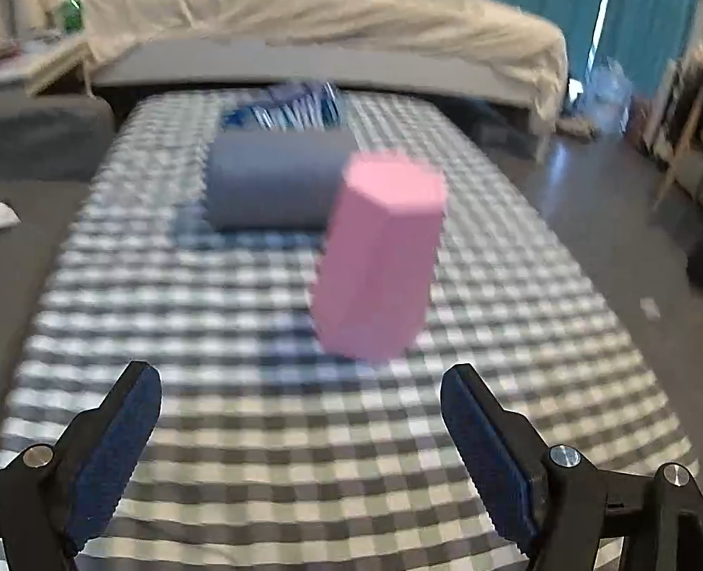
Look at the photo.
[request] Measure the straight-line distance from the bench at column 287, row 484 to the pink cup at column 378, row 260. In centimetres, please. Format: JSON
[reply] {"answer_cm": 10.8}
[request] What is the Euclidean distance between pixel column 8, row 127 and pixel column 535, row 13, in centimetres? Format: JSON
[reply] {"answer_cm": 346.2}
[request] Distance between pixel column 103, row 53 and pixel column 73, row 230 please
In centimetres, please. Format: JSON
[reply] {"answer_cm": 127.6}
[request] Let me know the depth of the pink cup at column 378, row 260. In centimetres, please. Format: JSON
[reply] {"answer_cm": 19.4}
[request] How far off is pixel column 181, row 108 from pixel column 541, row 497, in centimetres? Format: JSON
[reply] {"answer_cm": 51.8}
[request] i need the depth for the bench at column 287, row 484
In centimetres, please. Format: JSON
[reply] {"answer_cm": 17.7}
